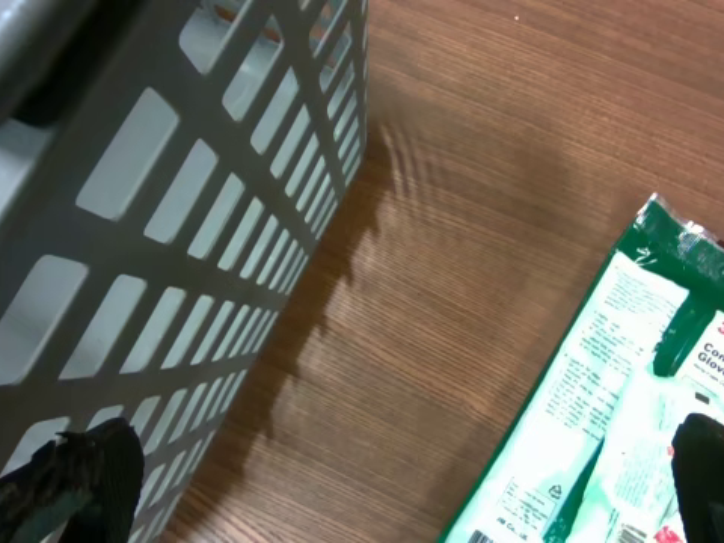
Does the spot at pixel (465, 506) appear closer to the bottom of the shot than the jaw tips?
yes
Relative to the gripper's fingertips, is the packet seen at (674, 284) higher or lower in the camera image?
higher
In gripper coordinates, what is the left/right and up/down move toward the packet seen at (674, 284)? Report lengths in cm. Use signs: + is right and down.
+16.8, +7.5
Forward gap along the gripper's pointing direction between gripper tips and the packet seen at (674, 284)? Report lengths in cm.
21.4
